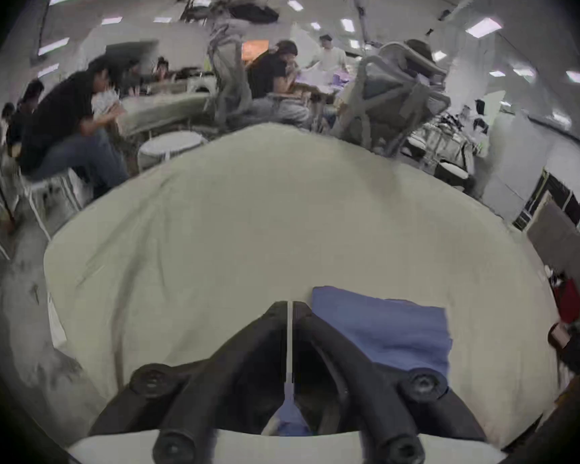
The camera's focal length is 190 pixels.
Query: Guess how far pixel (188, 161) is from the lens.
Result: around 52.2 cm
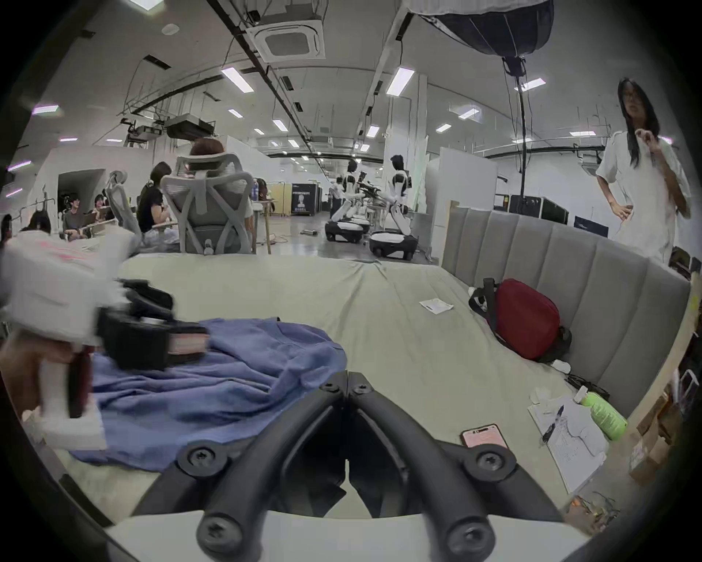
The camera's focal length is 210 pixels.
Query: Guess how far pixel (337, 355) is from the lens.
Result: around 38.6 cm
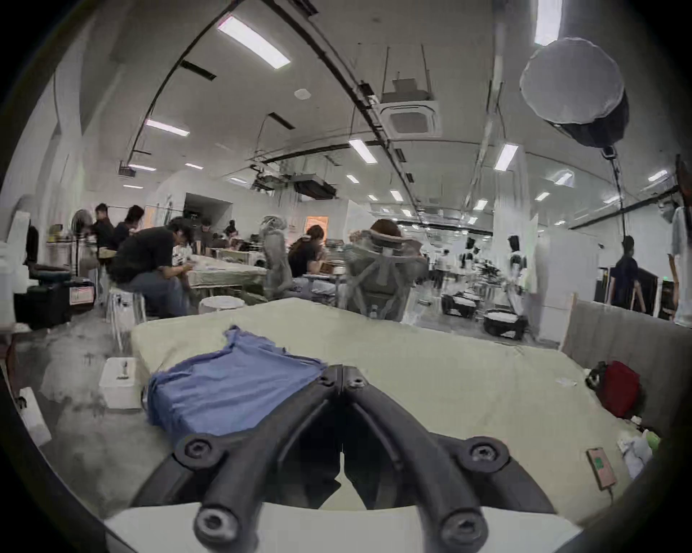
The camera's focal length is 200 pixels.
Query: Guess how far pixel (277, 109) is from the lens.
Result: around 441.6 cm
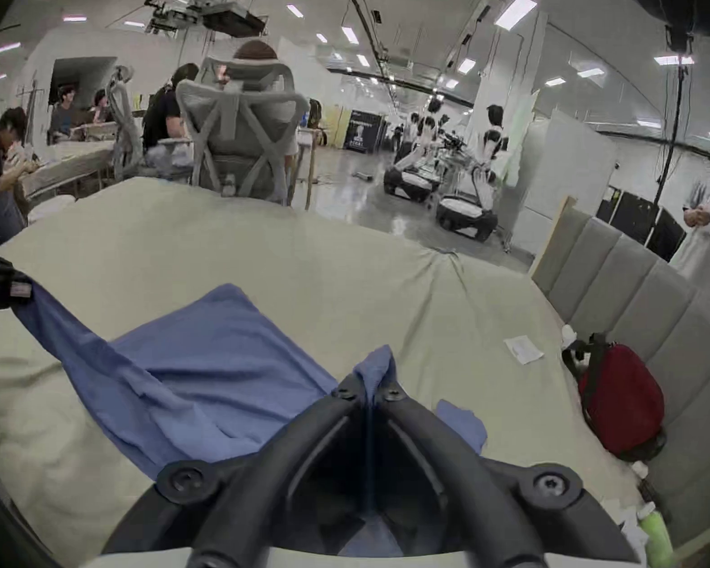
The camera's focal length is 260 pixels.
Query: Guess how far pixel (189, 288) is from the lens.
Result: around 47.5 cm
